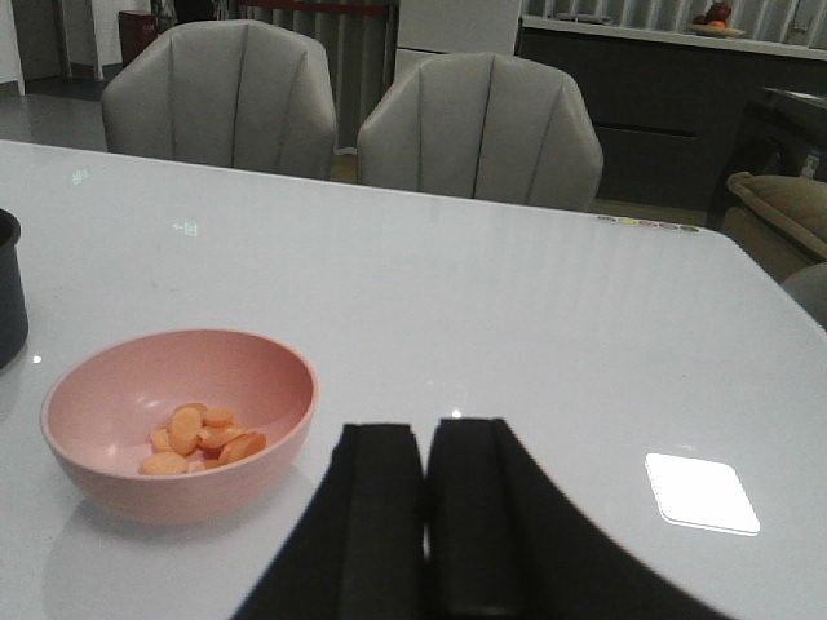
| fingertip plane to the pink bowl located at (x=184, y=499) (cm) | 13.7 |
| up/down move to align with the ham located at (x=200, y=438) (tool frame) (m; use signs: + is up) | -0.132 |
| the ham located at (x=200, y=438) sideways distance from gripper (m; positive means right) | -0.123 |
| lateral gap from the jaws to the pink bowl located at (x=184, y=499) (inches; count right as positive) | -4.1 |
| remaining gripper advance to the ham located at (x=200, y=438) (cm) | 21.2 |
